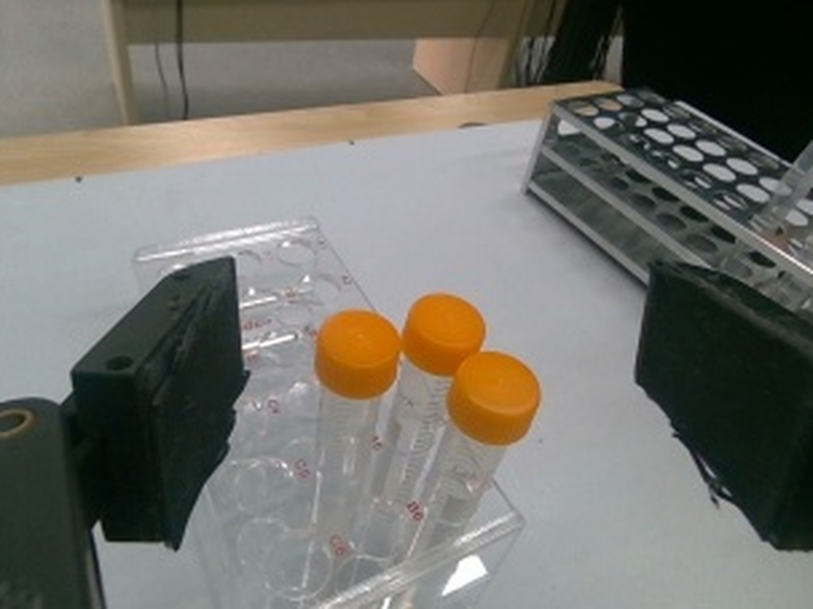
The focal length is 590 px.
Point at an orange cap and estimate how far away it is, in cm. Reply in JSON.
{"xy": [492, 395], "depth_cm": 13.4}
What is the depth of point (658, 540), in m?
0.245
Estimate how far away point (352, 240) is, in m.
0.370
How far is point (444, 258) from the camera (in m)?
0.367
